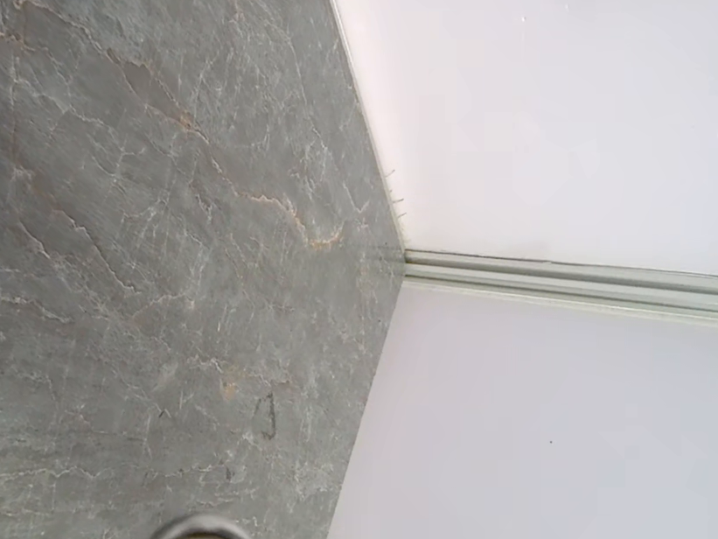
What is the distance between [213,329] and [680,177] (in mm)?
480

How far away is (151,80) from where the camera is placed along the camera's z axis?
1.020 feet

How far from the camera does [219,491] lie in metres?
0.423

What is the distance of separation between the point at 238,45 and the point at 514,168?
38.4 cm

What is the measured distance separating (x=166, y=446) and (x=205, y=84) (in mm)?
215

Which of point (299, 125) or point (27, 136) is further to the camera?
point (299, 125)

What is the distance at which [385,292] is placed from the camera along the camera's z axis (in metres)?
0.739

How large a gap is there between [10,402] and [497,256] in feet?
2.212

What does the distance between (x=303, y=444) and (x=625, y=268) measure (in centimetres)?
43.6

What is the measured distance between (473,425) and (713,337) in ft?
0.833

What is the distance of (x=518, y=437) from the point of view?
2.381 ft

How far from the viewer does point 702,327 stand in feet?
2.504

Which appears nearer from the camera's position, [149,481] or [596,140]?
[149,481]

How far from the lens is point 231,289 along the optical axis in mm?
412

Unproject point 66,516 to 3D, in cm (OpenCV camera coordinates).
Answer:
(-15.2, 12.2, 27.6)

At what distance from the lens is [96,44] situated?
270mm

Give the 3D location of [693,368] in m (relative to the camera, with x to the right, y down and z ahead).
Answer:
(0.331, 0.101, 0.743)

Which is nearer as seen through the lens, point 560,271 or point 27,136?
point 27,136

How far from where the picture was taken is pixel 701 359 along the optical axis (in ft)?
2.444

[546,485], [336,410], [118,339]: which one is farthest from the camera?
[546,485]

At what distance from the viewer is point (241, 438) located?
1.467ft

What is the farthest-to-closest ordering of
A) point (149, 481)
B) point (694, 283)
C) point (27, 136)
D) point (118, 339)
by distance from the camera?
point (694, 283) → point (149, 481) → point (118, 339) → point (27, 136)

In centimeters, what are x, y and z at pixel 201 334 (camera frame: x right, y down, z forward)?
(-10.5, 4.1, 38.1)
